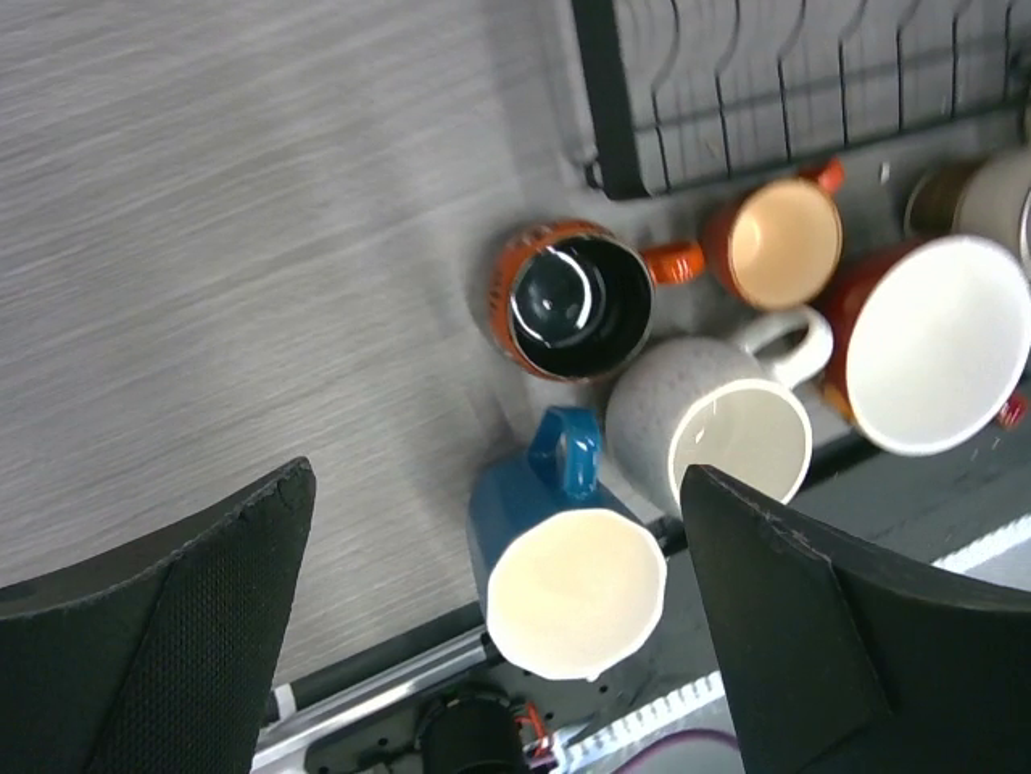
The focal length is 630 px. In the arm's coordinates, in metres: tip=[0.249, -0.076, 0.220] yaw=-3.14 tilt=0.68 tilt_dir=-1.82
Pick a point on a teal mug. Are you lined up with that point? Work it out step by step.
Teal mug: at (567, 568)
Where the gripper would land if it went straight down: (432, 341)
Offset right in the image ≈ 0.050 m
Offset up in the image ≈ -0.089 m
Image right, in the arm's axes = (cos(yaw), sin(yaw)) = (cos(-3.14), sin(-3.14)) = (-1.000, -0.002)
Image up, in the arm's axes = (-sin(yaw), cos(yaw)) = (0.002, -1.000)
Move = offset right * image right + offset up * image up = 0.050 * (-1.000, -0.002) + (-0.089) * (0.002, -1.000) = (-0.050, 0.089) m
Target = tip + move = (0.249, -0.076) + (-0.050, 0.089) = (0.199, 0.013) m
Distance to move = sqrt((-0.050)^2 + 0.089^2) = 0.102 m
Lined up (within 0.02 m)? 0.102 >= 0.02, so no
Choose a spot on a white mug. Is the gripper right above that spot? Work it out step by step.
White mug: at (703, 402)
Where the gripper would land if it went straight down: (432, 341)
Offset right in the image ≈ 0.118 m
Offset up in the image ≈ -0.020 m
Image right, in the arm's axes = (cos(yaw), sin(yaw)) = (cos(-3.14), sin(-3.14)) = (-1.000, -0.002)
Image up, in the arm's axes = (-sin(yaw), cos(yaw)) = (0.002, -1.000)
Move = offset right * image right + offset up * image up = 0.118 * (-1.000, -0.002) + (-0.020) * (0.002, -1.000) = (-0.118, 0.020) m
Target = tip + move = (0.249, -0.076) + (-0.118, 0.020) = (0.131, -0.056) m
Distance to move = sqrt((-0.118)^2 + 0.020^2) = 0.120 m
Lined up (within 0.02 m)? 0.120 >= 0.02, so no
